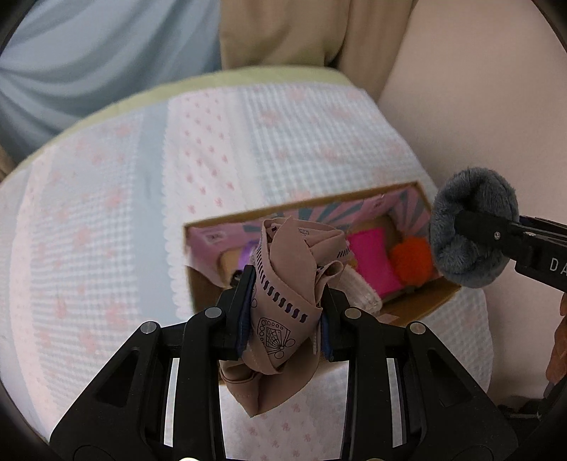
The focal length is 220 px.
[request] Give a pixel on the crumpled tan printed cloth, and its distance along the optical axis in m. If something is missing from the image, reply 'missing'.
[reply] (291,284), 0.091 m
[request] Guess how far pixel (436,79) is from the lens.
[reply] about 0.378 m
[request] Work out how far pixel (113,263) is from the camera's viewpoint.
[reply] about 0.319 m
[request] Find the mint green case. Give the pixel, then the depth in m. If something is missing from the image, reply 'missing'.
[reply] missing
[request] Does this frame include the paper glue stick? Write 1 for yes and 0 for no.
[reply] 0
